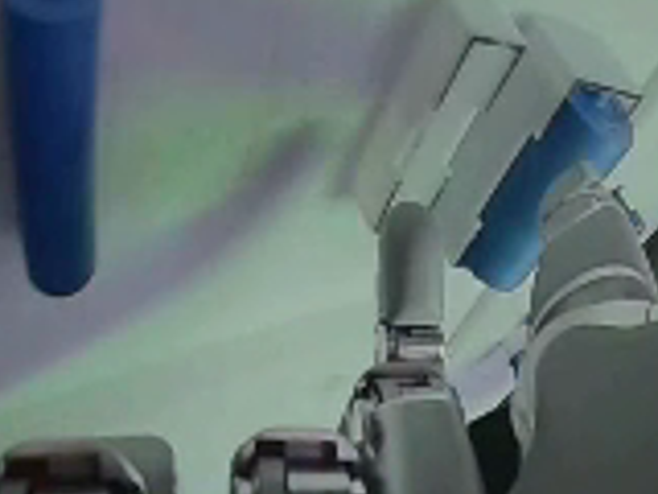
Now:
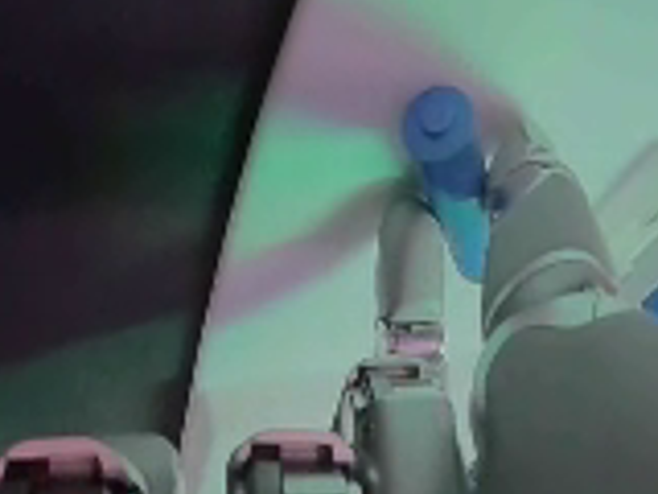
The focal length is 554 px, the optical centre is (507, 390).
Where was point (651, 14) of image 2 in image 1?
out of view
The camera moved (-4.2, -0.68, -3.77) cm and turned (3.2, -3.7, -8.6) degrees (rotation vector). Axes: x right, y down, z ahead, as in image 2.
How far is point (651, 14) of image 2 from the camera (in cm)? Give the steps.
Match in image 1: out of view, so can't triangulate
Depth by eye: about 10.7 cm
